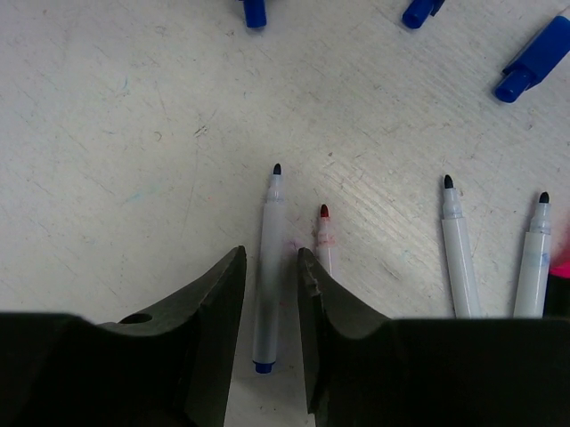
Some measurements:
Q1. Which direction and how far sideways to align the fingertips with the blue pen cap near (537, 60)? Answer in cm. A rough figure will do.
A1. The horizontal offset in the image from the tool tip to the blue pen cap near (537, 60) is 10 centimeters right.

Q2. Depth to the thin white pen near (268, 293), please. Answer in cm. A rough figure will do.
A2. Measured from the camera, the thin white pen near (268, 293) is 15 centimeters away.

Q3. Camera distance of the blue pen cap near (537, 60)? Answer in cm. A rough figure will do.
A3. The distance from the camera to the blue pen cap near (537, 60) comes out to 13 centimeters.

